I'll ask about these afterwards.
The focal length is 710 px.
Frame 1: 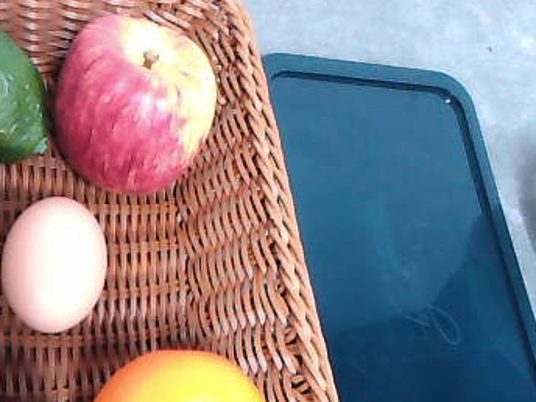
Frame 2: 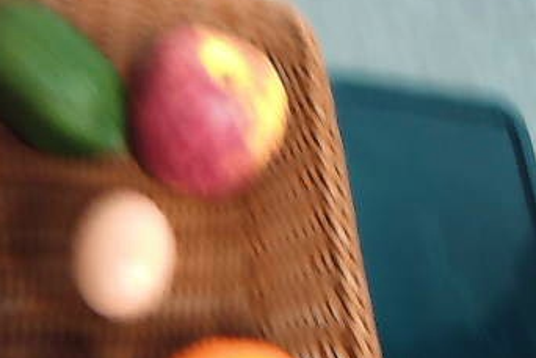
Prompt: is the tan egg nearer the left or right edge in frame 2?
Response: Left.

